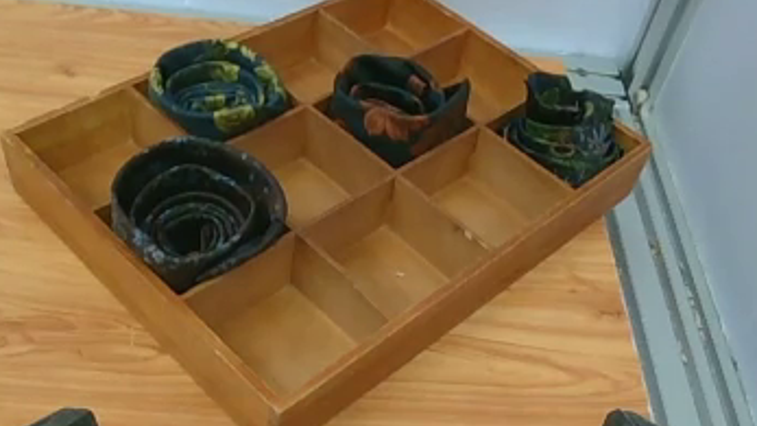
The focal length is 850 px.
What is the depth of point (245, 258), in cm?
45.9
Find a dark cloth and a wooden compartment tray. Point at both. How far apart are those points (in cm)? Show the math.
Dark cloth: at (391, 103), depth: about 58.5 cm
Wooden compartment tray: at (391, 256), depth: about 55.4 cm
Difference across the image: about 10.8 cm
Depth difference = 58.5 - 55.4 = 3.1 cm
Total distance = sqrt(difference across the image^2 + depth difference^2) = sqrt(10.8^2 + 3.1^2) = 11.2 cm
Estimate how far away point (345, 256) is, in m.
0.545
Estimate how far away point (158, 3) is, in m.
0.716
